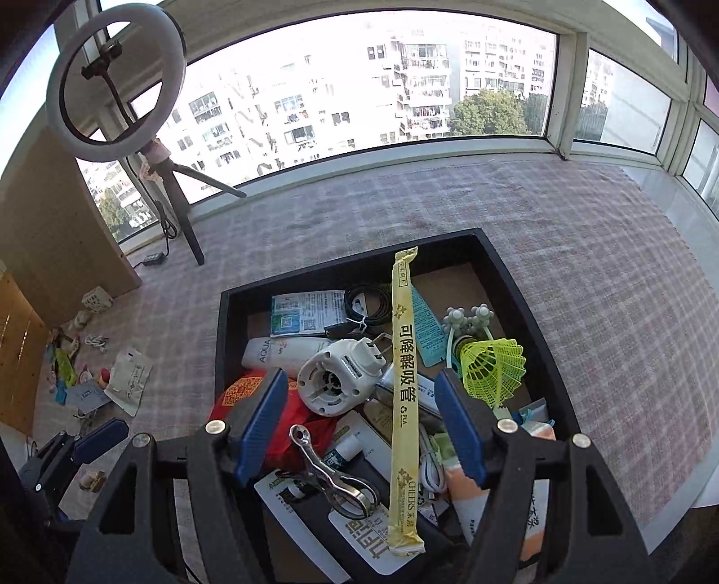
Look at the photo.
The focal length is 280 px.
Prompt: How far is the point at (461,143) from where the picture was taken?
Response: 47.3 cm

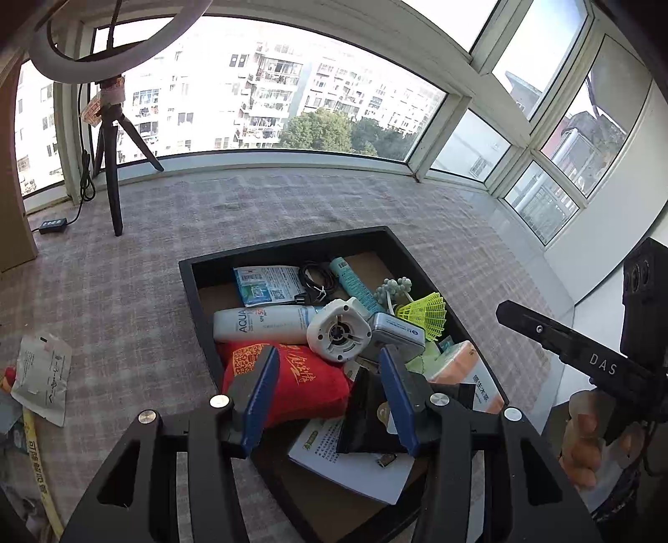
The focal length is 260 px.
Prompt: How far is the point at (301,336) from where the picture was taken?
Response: 26.2 cm

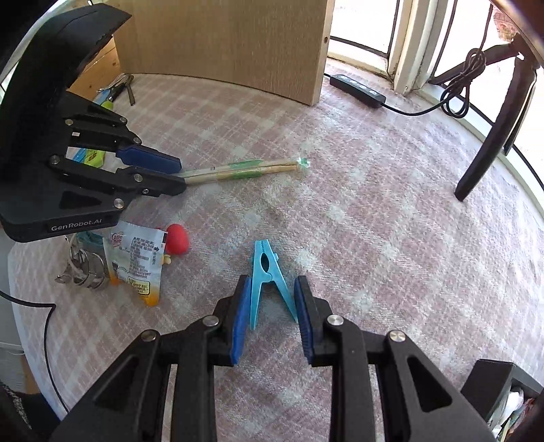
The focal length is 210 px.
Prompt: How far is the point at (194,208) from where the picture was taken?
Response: 15.5 cm

